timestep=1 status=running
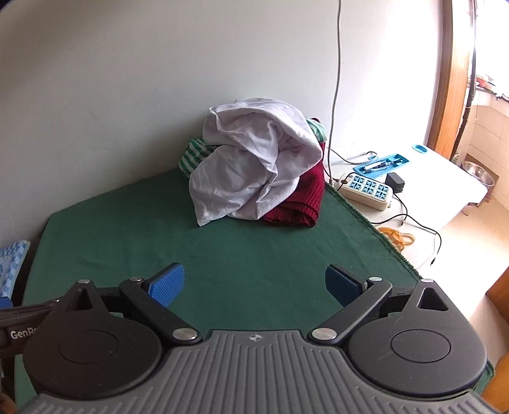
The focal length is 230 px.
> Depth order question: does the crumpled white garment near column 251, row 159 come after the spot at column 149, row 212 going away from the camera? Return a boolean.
False
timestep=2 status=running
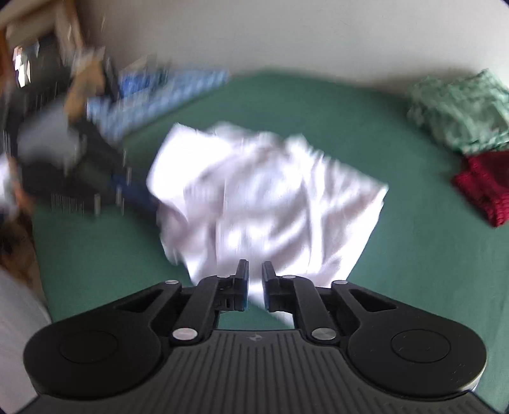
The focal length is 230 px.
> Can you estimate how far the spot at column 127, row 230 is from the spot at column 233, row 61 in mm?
746 millimeters
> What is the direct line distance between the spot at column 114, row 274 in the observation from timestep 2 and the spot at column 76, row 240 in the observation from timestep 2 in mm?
126 millimeters
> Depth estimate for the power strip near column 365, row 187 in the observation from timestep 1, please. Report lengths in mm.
630 millimeters
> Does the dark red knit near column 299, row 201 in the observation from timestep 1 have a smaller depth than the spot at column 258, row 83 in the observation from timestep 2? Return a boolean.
True
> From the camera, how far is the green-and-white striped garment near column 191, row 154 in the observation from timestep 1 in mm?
499 millimeters
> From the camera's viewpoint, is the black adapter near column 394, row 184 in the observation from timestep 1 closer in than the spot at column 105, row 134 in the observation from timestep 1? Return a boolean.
False
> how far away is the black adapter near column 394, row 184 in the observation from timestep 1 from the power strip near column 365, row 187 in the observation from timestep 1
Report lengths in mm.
118 millimeters
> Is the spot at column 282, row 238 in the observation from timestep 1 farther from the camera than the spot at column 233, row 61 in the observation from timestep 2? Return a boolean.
False
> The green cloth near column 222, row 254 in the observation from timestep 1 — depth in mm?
384 millimeters
